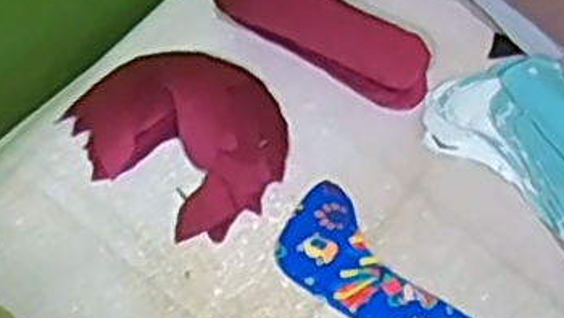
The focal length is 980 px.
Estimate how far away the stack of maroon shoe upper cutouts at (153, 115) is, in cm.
78.2
